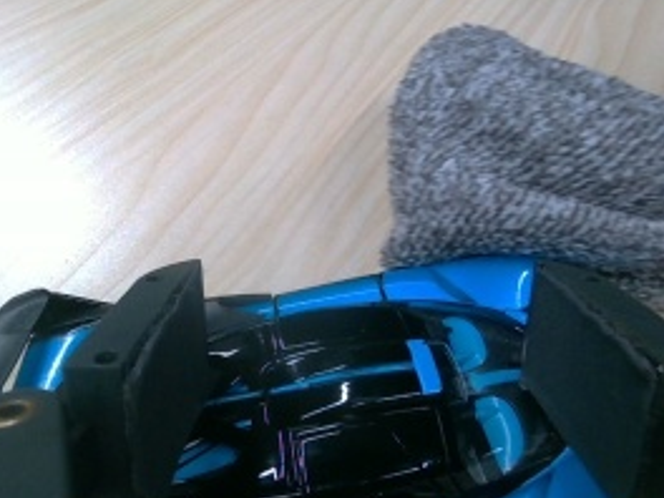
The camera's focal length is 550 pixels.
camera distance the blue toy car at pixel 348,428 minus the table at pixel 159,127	-12.2 cm
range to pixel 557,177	13.2 cm
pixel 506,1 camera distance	26.8 cm
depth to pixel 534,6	26.5 cm
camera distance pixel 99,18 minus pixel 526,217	15.2 cm
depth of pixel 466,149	13.6 cm
